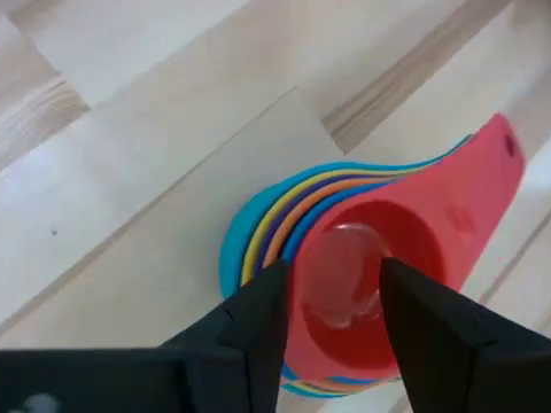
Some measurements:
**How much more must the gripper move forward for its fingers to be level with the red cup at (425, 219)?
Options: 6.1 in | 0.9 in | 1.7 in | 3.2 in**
0.9 in

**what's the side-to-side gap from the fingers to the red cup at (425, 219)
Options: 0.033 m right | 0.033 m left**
0.033 m right

